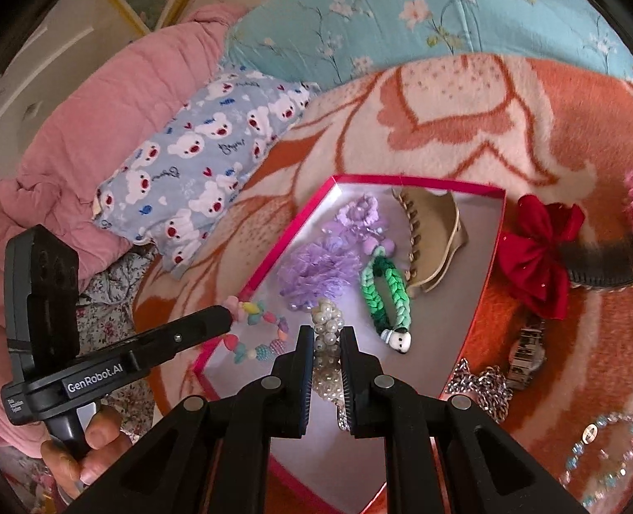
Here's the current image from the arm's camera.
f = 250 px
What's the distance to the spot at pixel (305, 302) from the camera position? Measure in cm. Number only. 22.3
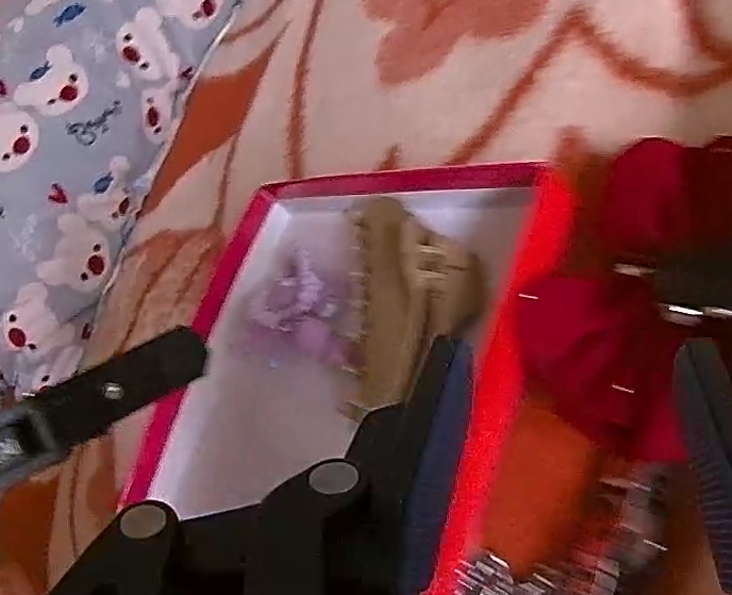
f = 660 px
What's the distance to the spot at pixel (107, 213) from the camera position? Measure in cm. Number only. 59.3
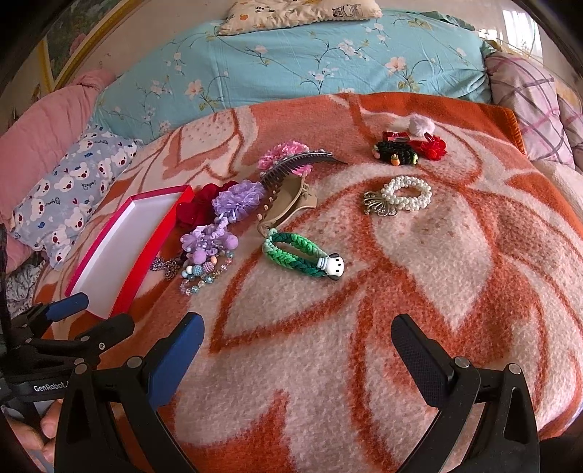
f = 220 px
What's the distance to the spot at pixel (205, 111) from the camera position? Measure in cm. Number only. 55.5
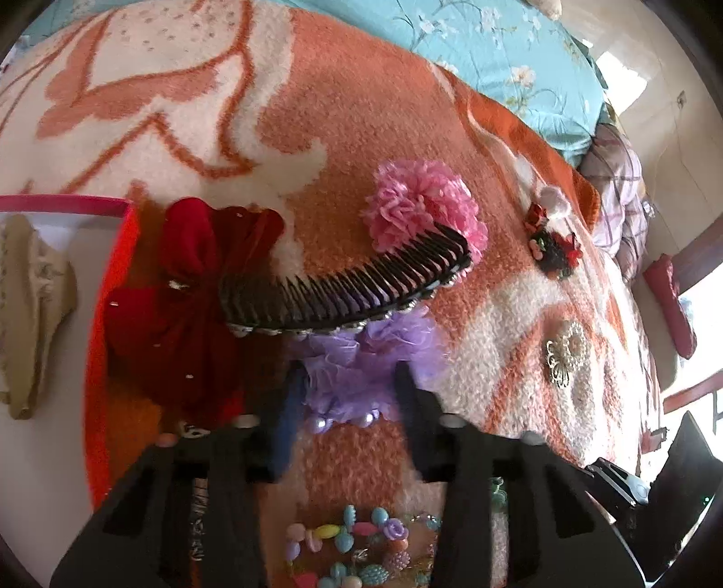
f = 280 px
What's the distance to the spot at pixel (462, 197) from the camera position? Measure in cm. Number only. 17.7
